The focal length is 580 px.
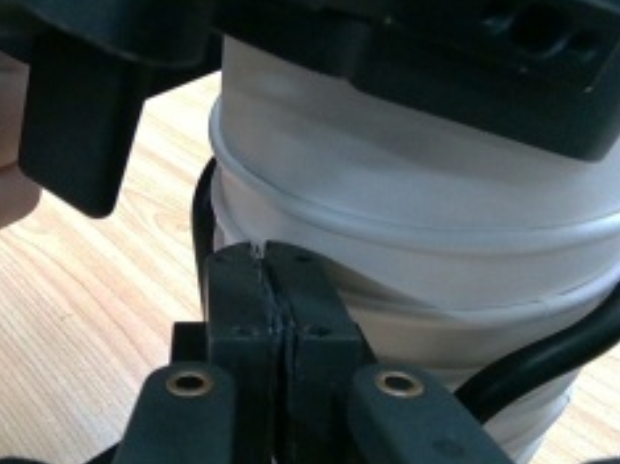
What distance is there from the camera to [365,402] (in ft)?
0.266

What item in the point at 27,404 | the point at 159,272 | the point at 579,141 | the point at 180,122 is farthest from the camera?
the point at 180,122

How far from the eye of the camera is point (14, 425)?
21.8cm

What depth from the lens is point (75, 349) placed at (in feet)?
0.827

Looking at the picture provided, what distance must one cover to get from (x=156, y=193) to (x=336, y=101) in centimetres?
28.0

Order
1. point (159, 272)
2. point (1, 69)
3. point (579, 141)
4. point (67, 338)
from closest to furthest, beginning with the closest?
point (579, 141), point (1, 69), point (67, 338), point (159, 272)

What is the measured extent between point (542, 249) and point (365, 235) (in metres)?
0.026

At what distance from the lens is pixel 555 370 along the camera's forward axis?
0.100 metres

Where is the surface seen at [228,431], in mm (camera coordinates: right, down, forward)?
(-10, 25, 70)

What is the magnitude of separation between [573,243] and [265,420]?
0.182 feet

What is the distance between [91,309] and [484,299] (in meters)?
0.222

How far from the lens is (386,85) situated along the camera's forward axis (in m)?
0.061

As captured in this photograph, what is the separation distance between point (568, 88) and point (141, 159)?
35.4cm

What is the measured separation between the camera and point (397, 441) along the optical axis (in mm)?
73

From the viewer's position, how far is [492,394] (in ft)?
0.326

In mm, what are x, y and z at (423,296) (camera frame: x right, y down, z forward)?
(18, 11, 100)

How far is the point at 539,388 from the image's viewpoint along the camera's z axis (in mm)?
112

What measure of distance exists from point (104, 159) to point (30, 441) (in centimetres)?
19.7

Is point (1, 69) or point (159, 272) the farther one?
point (159, 272)

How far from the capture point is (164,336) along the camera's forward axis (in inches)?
10.28

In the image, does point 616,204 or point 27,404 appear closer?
point 616,204

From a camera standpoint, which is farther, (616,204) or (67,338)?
(67,338)

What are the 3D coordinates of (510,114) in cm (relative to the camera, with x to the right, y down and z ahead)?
(2.0, -1.2, 6.4)
